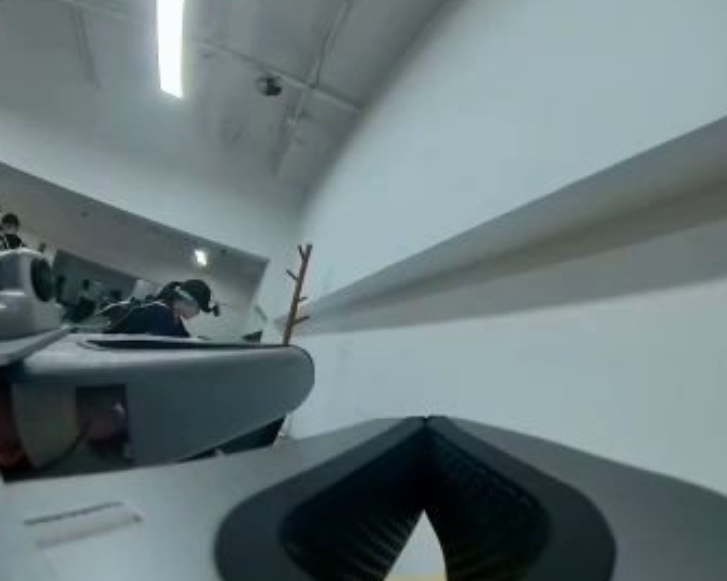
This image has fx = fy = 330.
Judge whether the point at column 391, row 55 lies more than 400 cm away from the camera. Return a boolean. False
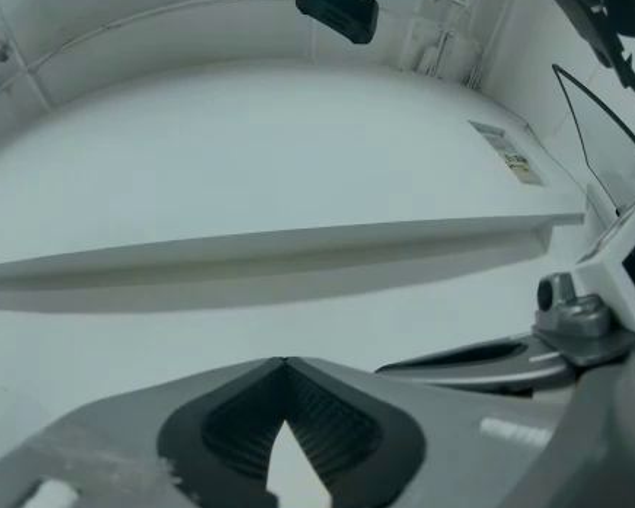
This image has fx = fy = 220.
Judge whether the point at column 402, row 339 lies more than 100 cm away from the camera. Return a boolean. False
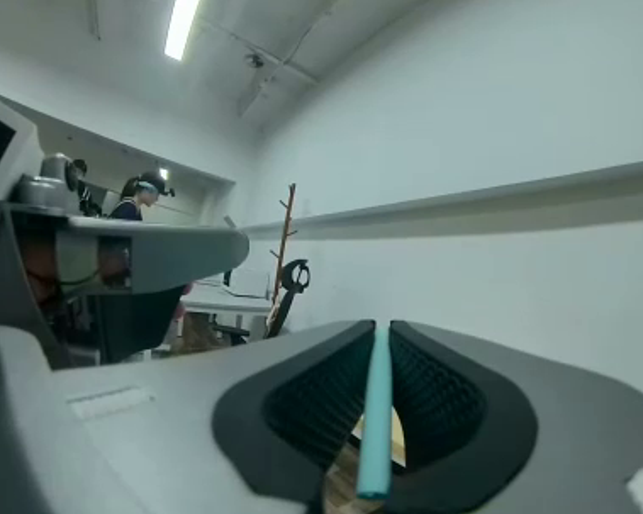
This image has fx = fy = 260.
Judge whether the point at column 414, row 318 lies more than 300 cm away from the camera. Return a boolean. False
